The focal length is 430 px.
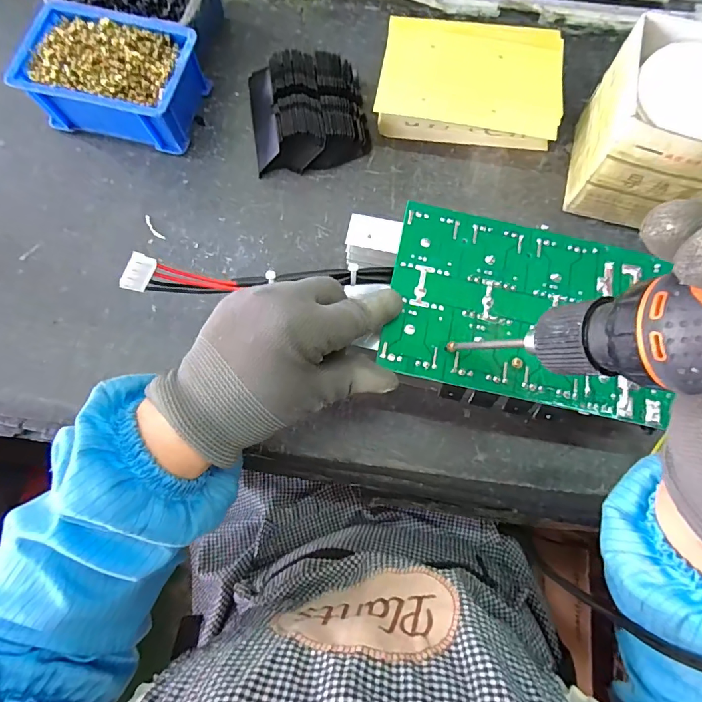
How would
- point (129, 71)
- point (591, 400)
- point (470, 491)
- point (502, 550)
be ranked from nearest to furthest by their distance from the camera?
point (591, 400)
point (470, 491)
point (129, 71)
point (502, 550)

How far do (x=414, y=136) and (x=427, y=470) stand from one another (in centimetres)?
32.2

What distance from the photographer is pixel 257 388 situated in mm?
225

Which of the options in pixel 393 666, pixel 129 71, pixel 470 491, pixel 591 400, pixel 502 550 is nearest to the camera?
pixel 393 666

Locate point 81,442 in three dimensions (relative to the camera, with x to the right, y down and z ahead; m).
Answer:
(-0.133, 0.045, 0.216)

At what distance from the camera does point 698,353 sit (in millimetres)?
123

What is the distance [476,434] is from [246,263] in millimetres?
257

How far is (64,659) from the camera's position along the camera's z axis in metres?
0.256

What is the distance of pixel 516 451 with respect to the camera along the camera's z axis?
34.6cm

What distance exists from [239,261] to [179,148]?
0.135m

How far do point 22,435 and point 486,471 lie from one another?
0.394 metres

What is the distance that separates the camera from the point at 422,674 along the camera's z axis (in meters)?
0.227

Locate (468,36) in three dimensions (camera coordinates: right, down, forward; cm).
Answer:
(11.5, -30.5, 41.1)

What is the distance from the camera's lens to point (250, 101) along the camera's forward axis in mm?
445

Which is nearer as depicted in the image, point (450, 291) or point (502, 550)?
point (450, 291)

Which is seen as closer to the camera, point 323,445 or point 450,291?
point 450,291

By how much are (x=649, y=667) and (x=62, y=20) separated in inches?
27.06

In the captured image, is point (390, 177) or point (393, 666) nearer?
point (393, 666)

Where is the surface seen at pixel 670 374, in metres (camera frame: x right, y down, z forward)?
(0.102, 0.008, 0.132)

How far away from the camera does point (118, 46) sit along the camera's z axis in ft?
1.330

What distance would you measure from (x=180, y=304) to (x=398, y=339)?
0.728 ft

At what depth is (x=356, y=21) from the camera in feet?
1.587

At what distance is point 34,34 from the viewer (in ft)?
1.366
